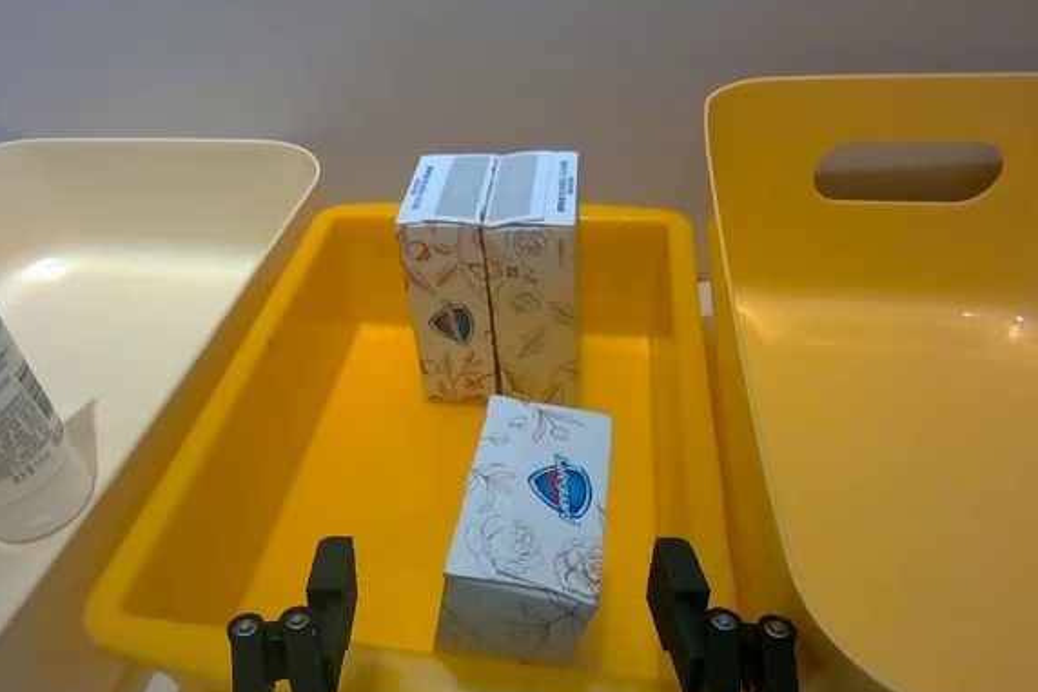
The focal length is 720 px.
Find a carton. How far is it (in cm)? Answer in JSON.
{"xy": [523, 567], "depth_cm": 16.2}
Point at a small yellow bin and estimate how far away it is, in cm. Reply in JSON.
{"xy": [318, 440], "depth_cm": 33.9}
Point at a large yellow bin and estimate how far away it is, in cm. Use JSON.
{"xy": [879, 322], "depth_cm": 37.1}
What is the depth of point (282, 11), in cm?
35.6
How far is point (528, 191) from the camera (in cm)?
28.3
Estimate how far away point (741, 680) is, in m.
0.142
